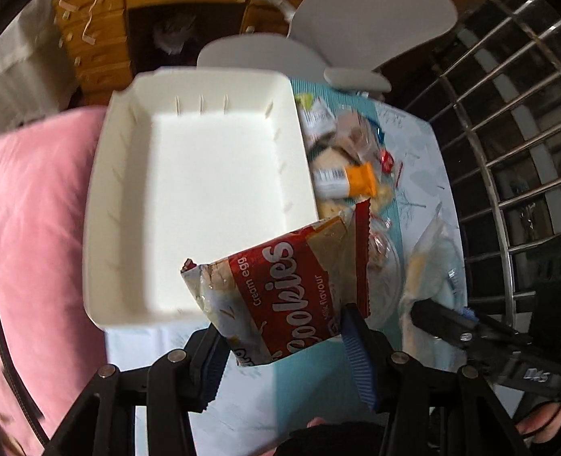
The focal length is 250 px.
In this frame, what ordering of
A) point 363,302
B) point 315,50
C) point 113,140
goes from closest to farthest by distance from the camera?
point 363,302, point 113,140, point 315,50

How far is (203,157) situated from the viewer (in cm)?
33.7

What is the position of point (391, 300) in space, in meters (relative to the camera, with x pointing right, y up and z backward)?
(0.176, -0.113, -0.356)

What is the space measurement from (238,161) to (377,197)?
0.21 meters

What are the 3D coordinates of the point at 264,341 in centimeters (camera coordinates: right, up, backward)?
(-0.6, -4.3, -8.8)

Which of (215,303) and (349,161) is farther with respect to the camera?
(349,161)

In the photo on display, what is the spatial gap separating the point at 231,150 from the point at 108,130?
0.18 meters

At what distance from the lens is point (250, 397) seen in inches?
10.46

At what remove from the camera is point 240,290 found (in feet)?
0.26

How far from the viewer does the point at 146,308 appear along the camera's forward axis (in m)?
0.26

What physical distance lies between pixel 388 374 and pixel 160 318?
271mm

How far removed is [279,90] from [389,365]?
36.3cm

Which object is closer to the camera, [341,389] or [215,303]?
[215,303]

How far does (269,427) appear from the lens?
0.26m

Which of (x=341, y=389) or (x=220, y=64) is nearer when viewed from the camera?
(x=341, y=389)

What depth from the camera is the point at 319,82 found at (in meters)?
0.72

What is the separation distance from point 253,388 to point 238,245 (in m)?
0.19

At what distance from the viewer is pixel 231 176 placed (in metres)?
0.34

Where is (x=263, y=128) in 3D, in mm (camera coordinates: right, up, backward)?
(-27, 161, -378)

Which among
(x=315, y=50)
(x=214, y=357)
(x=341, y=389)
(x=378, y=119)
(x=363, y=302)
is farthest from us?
(x=315, y=50)

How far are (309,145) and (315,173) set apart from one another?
0.155 ft

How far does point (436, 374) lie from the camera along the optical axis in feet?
0.19

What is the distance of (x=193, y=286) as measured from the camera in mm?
77
